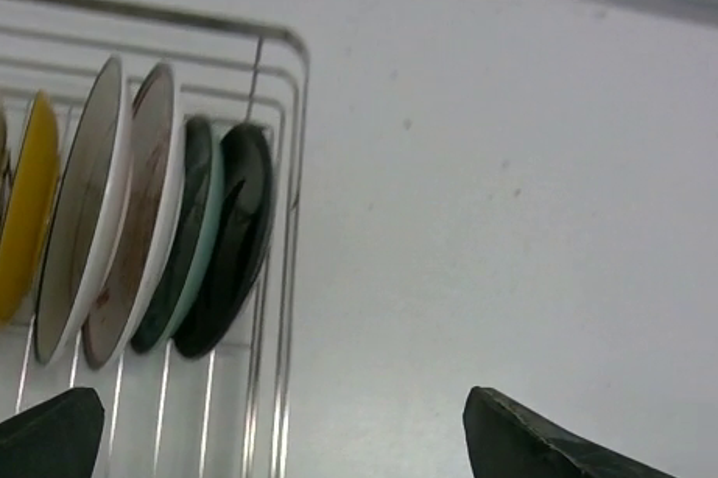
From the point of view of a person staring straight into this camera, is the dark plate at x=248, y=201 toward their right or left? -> right
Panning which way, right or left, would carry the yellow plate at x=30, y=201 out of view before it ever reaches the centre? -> right
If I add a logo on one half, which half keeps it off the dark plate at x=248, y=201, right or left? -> right
